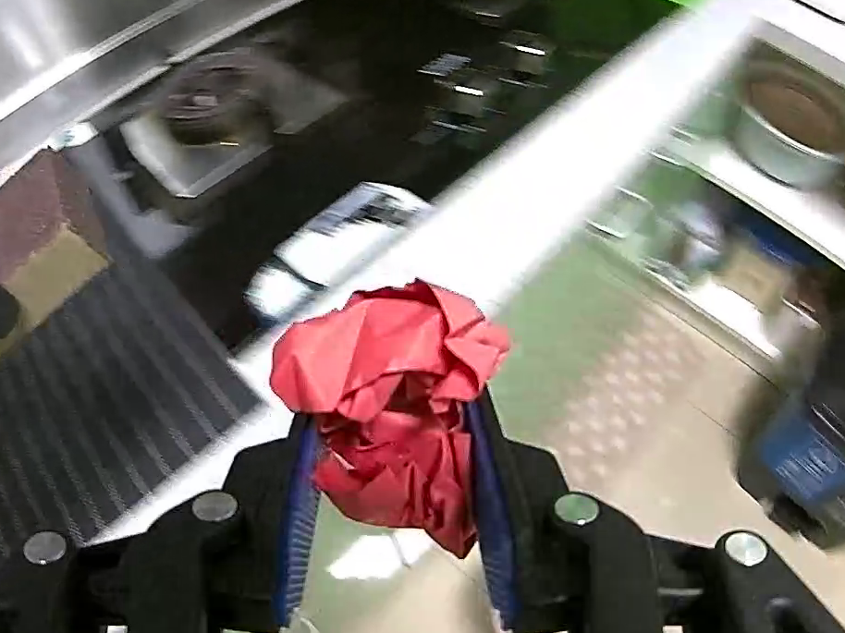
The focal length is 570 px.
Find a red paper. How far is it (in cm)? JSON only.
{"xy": [386, 370], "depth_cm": 10.6}
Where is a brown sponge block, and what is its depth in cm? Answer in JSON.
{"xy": [37, 240], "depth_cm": 14.9}
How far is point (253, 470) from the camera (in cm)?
9.2
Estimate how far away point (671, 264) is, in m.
1.174
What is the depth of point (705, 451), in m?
1.039
